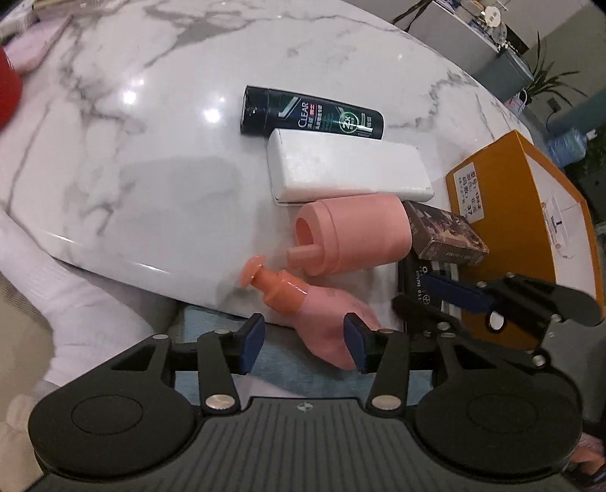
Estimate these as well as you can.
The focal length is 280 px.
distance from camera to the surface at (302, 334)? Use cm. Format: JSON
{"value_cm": 17.3}
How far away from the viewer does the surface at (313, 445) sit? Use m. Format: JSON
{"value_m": 0.047}
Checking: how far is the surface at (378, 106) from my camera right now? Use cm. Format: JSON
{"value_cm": 29.6}
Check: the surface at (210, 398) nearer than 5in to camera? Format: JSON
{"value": true}
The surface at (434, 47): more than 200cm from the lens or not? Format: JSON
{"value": false}
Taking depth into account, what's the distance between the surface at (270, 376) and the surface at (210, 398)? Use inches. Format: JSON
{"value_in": 5.2}
